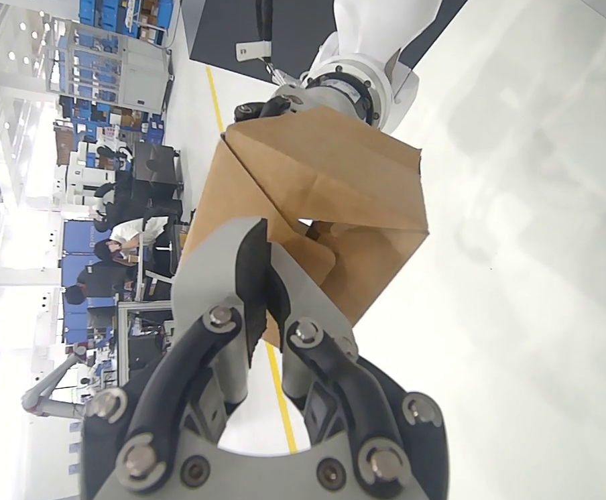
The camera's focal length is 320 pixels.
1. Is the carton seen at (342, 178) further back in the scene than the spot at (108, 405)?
yes
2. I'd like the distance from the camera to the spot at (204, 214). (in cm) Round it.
That's 14 cm.
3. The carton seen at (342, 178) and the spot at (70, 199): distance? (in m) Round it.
I'd say 4.99 m.
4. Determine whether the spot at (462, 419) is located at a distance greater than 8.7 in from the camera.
yes
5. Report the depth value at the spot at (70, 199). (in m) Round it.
It's 3.94 m away.
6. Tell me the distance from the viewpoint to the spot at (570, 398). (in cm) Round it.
I'd say 37 cm.
